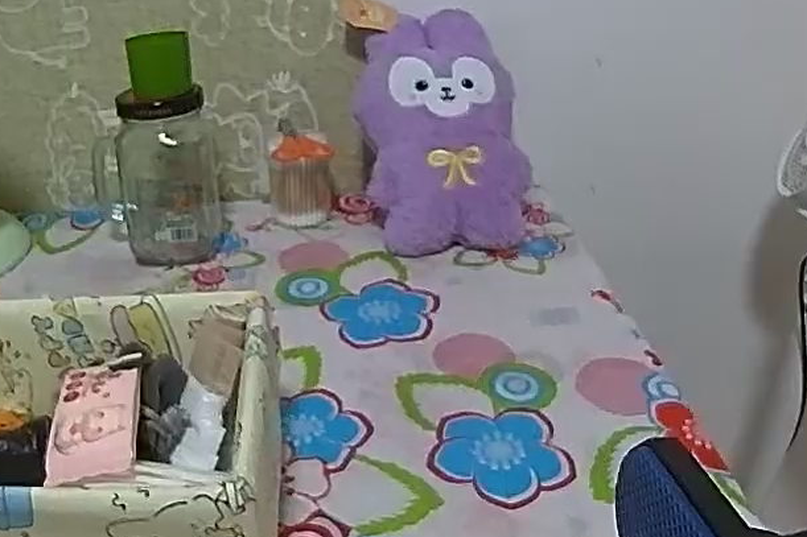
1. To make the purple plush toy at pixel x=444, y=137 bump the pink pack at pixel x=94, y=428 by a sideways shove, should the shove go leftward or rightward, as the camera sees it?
Leftward.
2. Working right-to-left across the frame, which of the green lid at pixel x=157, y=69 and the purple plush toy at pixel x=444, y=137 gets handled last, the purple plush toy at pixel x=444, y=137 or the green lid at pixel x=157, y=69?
The green lid.
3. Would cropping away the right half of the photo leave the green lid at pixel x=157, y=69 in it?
Yes.
